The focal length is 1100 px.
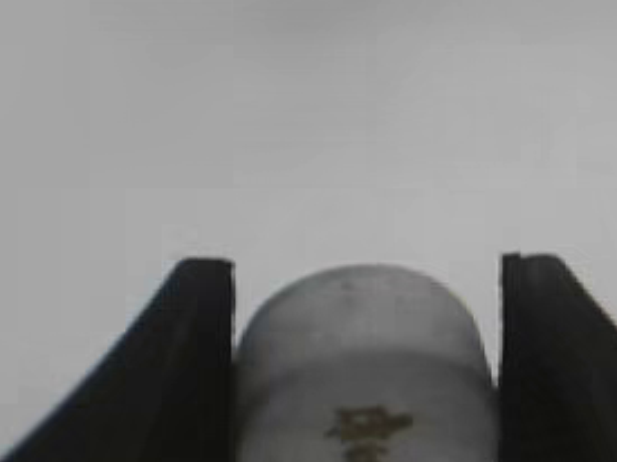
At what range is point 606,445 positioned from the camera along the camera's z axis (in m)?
0.082

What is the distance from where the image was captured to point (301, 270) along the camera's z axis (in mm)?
392

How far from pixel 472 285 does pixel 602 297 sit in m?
0.060

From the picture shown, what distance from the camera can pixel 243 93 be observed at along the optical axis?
0.358 m

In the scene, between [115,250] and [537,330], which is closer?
[537,330]

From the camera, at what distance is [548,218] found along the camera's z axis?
1.362ft

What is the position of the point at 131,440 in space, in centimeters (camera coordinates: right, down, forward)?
(-1.3, 1.5, 8.5)

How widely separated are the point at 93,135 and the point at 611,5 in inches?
7.40

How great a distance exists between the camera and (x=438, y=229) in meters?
0.402

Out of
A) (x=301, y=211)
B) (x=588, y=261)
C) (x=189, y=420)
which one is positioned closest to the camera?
(x=189, y=420)

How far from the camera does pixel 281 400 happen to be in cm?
11.3

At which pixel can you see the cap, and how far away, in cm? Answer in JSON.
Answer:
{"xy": [366, 418], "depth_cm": 11.4}

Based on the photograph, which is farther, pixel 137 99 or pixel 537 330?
pixel 137 99

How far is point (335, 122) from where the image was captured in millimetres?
373

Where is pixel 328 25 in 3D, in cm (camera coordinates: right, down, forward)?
(0.6, -6.7, 35.8)

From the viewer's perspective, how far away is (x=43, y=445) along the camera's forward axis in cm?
8.6

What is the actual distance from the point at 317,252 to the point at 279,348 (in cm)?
27.7
